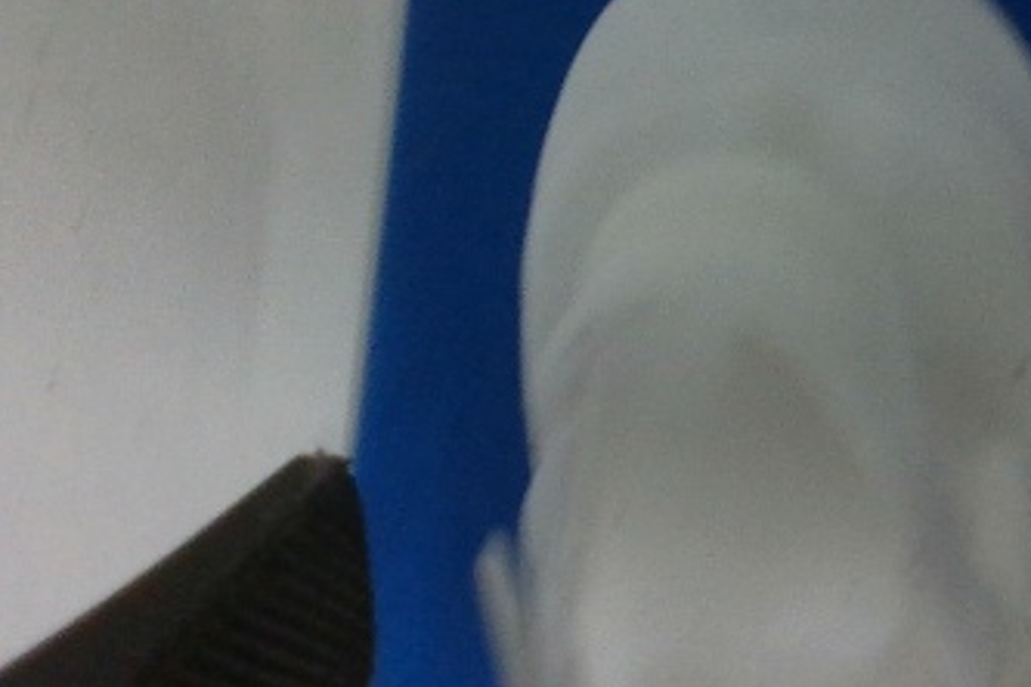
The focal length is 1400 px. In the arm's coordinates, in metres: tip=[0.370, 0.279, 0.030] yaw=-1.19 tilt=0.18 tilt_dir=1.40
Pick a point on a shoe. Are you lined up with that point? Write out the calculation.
Shoe: at (797, 280)
Spot straight below the gripper: (771, 601)
Error right in the picture ≈ 0.002 m
Error up in the picture ≈ 0.026 m
Picture right, in the arm's axes = (cos(yaw), sin(yaw)) = (cos(-1.19), sin(-1.19)) = (0.372, -0.928)
Picture up, in the arm's axes = (-sin(yaw), cos(yaw)) = (0.928, 0.372)
Move = error right × picture right + error up × picture up = 0.002 × (0.372, -0.928) + 0.026 × (0.928, 0.372) = (0.025, 0.008) m
Goal = tip + move = (0.370, 0.279) + (0.025, 0.008) = (0.395, 0.287) m
Length of the move = √(0.025² + 0.008²) = 0.026 m
Lined up (within 0.02 m)? 0.026 ≥ 0.02, so no
